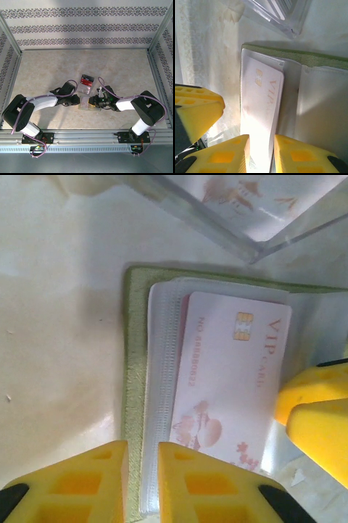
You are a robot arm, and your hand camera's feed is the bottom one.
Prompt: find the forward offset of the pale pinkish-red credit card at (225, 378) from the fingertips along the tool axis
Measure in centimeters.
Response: 3.1 cm

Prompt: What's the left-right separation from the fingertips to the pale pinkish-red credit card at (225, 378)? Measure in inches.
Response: 1.3 in right

